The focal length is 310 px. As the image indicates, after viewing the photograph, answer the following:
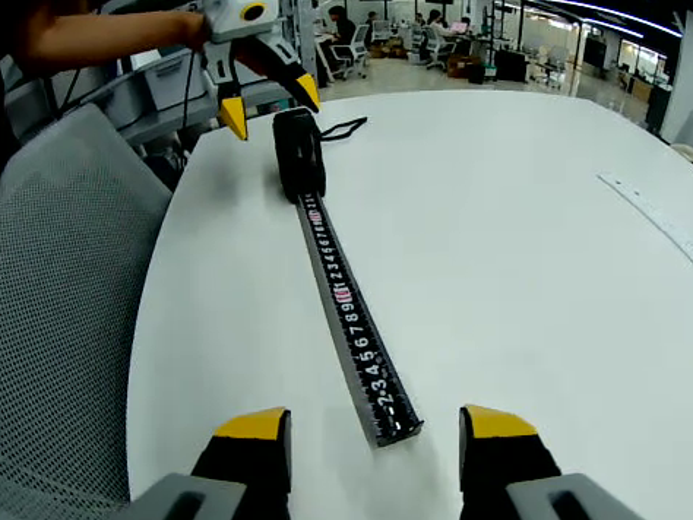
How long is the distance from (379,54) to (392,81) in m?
1.933

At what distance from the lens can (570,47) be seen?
141.35 inches

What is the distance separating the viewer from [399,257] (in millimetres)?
244

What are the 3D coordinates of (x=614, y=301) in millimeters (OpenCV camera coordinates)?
(220, 34, 183)

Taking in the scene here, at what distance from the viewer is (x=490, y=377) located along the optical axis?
16.3 cm

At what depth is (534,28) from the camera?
12.002 feet

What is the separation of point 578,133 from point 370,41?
5916mm

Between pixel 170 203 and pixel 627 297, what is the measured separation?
0.516 meters

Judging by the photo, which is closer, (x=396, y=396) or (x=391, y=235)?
(x=396, y=396)

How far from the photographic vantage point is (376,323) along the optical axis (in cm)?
20.2

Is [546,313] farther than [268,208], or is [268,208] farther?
[268,208]

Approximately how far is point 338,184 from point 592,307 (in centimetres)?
27.8

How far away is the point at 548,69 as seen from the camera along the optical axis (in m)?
3.822

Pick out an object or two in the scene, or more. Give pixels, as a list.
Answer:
- mesh chair (37, 285)

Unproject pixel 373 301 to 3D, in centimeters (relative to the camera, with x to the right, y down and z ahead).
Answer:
(1.9, 2.9, 21.6)

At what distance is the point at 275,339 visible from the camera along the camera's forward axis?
0.200 m

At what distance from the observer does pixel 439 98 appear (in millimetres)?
580

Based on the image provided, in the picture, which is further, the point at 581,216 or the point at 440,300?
the point at 581,216
